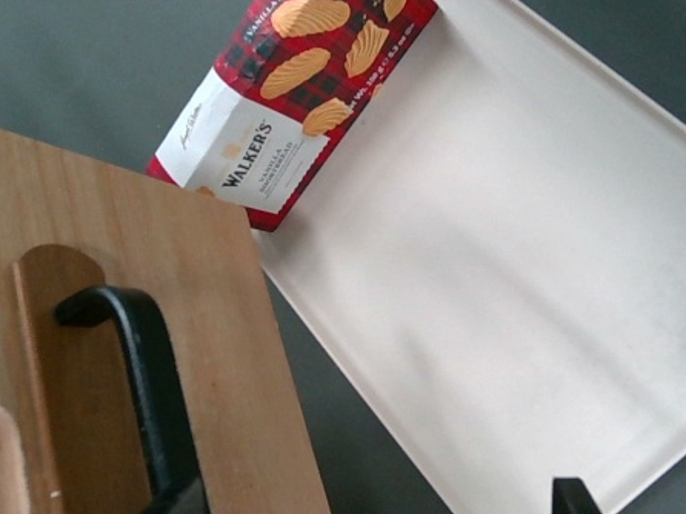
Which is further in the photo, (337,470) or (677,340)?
(337,470)

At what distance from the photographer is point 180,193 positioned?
28.9 cm

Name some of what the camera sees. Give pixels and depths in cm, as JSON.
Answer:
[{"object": "black handle", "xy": [140, 376], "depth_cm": 18.1}]

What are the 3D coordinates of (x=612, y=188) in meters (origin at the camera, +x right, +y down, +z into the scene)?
(0.165, -0.042, 0.349)

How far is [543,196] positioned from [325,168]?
0.575ft

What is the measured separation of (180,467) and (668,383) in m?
0.277

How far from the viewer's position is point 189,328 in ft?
0.825

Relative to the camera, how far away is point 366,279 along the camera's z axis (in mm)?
440

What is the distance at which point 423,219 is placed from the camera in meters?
0.419

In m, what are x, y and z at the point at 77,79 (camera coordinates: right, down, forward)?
(-0.275, -0.185, 0.659)

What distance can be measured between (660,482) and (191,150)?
0.354 metres

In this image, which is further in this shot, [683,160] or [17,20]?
[17,20]

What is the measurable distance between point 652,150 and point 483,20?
150 mm

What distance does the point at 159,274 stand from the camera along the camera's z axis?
25.3 cm

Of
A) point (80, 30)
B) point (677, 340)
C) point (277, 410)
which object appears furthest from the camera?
point (80, 30)

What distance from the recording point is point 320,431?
0.452m

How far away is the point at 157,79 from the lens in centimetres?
59.1

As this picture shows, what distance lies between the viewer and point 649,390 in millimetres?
325
